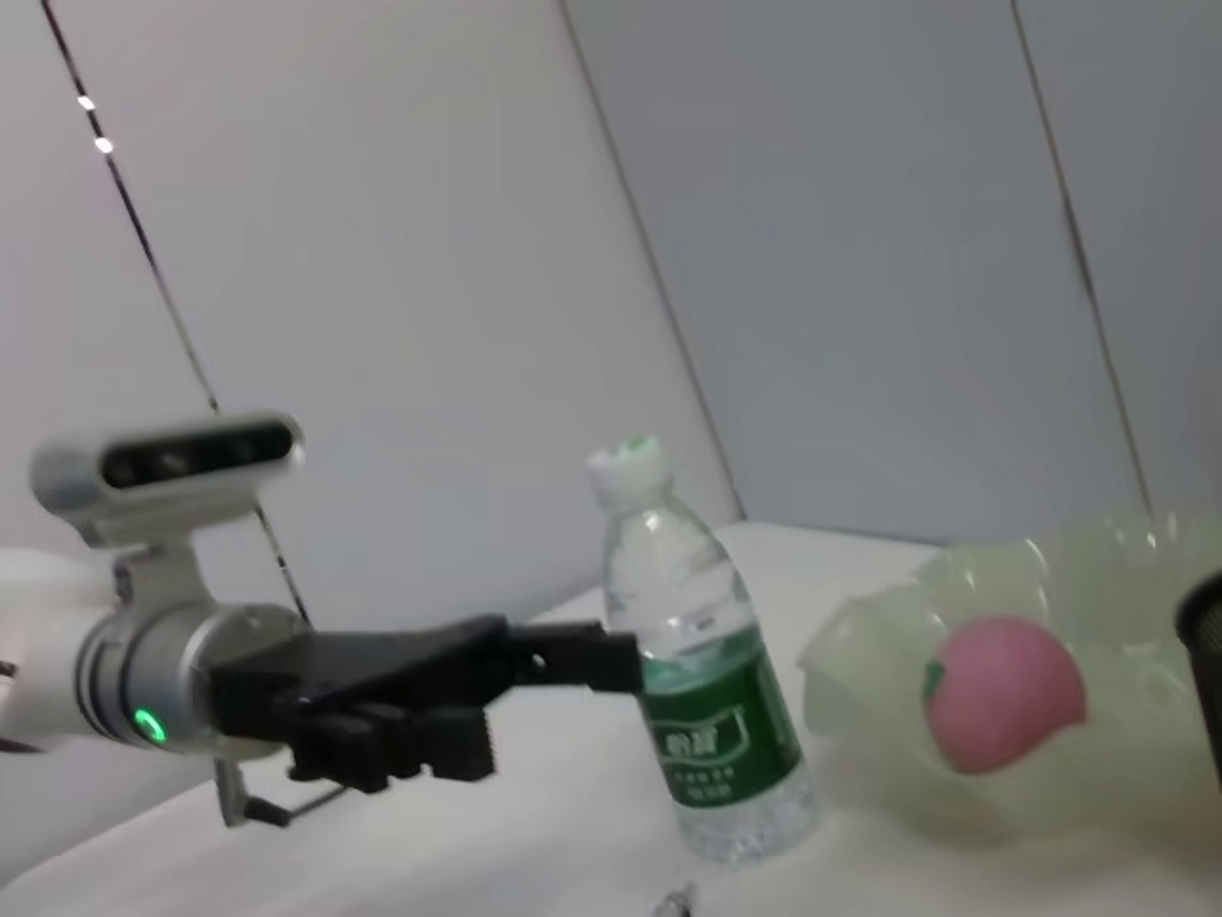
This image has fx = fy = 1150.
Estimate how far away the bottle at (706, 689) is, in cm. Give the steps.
True size: about 17.7 cm
Endpoints: (622, 446), (764, 856)
Apparent size = sqrt((764 - 622)^2 + (856 - 446)^2) = 434 px
Depth = focal length * true size / apparent size = 1150 * 17.7 / 434 = 46.9 cm
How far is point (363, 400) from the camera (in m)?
0.873
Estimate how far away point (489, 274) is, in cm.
89.6
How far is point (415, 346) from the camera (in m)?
0.882
